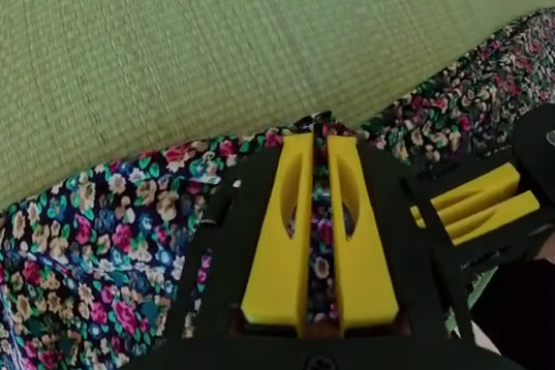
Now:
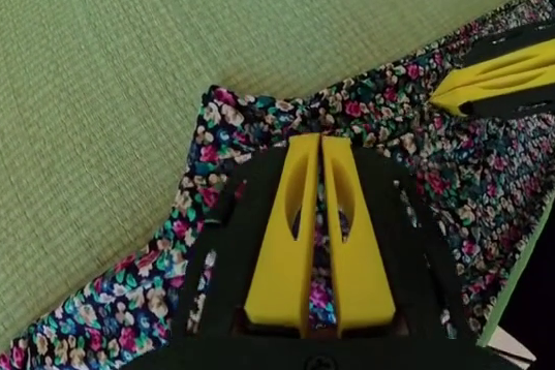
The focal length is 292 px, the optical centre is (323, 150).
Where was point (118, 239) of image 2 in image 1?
[128, 119]
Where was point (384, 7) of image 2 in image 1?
out of view
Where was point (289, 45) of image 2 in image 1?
out of view
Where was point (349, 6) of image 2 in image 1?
out of view
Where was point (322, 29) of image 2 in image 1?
out of view
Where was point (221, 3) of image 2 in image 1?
out of view
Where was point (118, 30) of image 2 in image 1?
out of view
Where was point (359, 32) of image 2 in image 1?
out of view
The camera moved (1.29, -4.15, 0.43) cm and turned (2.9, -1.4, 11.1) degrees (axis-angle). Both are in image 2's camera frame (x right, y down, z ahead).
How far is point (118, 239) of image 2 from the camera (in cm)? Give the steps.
Same point in image 1: (128, 119)
Lens distortion: too large to triangulate
Estimated depth ≈ 14.5 cm
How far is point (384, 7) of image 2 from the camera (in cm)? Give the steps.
Same point in image 1: out of view, so can't triangulate
Estimated depth ≈ 25.8 cm
